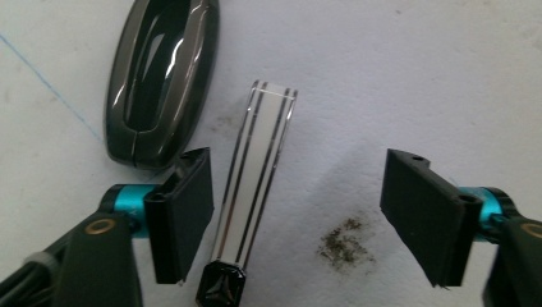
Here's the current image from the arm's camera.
Euclidean distance the surface at (15,134) to the surface at (87,67) (centimetres) = 4.2
camera depth of the surface at (87,67) (centimetres) = 12.8
the surface at (17,170) range from camera (centimetres) = 11.7
depth at the surface at (442,173) (centimetres) = 12.4
distance from camera to the surface at (15,134) (centimetres) = 12.1
